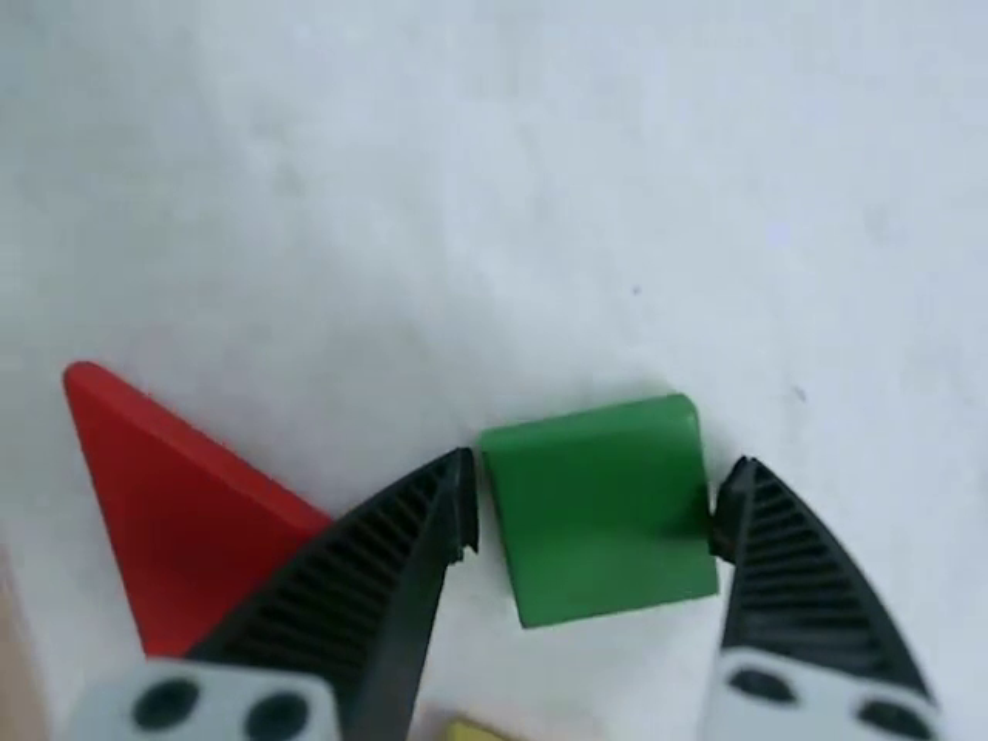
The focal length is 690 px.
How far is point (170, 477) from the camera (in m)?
0.115
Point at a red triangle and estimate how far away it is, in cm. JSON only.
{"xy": [170, 494], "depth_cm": 11.5}
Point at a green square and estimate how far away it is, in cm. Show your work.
Position in the image: (602, 510)
Edges: (499, 530), (705, 492)
Size in pixels = √((705 − 499)² + (530 − 492)²) = 209 px
Actual size ≈ 3.5 cm
Distance from the camera = focal length × actual size ÷ size in pixels = 690 × 3.5 ÷ 209 = 11.6 cm
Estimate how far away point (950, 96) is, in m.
0.110
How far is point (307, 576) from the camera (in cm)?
9.4
